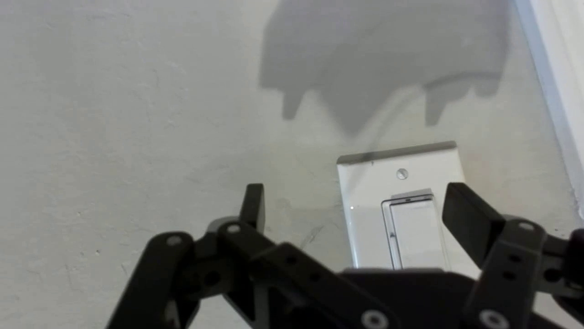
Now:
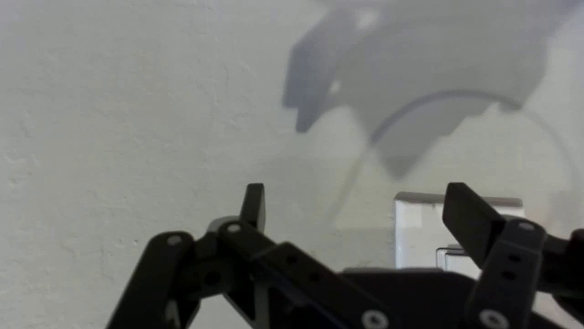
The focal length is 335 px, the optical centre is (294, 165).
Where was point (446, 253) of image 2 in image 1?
[390, 204]
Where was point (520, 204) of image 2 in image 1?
[454, 146]
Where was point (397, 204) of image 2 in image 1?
[339, 167]
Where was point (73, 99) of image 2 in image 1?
[11, 127]
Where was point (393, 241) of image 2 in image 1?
[341, 204]
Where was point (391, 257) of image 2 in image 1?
[341, 220]
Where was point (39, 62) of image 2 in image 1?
out of view
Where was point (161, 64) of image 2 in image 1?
[91, 77]
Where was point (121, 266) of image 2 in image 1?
[88, 277]
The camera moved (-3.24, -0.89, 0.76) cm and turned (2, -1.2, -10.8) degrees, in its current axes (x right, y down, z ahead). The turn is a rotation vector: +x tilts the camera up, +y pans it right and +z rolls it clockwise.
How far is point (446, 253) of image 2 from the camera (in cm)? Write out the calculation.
In image 1: (390, 204)
Lens distortion: small
Without the rotation = (390, 204) rotated by (-2, 1.2, 10.8) degrees = (388, 234)
Disparity in x = 388 - 446 = -58 px
Pixels from centre = 388 - 294 = 94 px
Depth = (focal length * move right - pixels from centre * move ahead) / disparity = (335 * (-3.24) - 94 * 0.76) / (-58) = (-1085.4 - 71.44) / (-58) = -1156.84 / (-58) = 19.9 cm
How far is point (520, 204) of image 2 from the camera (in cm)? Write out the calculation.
In image 1: (454, 146)
Lens distortion: small
Without the rotation = (454, 146) rotated by (-2, 1.2, 10.8) degrees = (462, 189)
Disparity in x = 462 - 520 = -58 px
Pixels from centre = 462 - 294 = 168 px
Depth = (focal length * move right - pixels from centre * move ahead) / disparity = (335 * (-3.24) - 168 * 0.76) / (-58) = (-1085.4 - 127.68) / (-58) = -1213.08 / (-58) = 20.9 cm
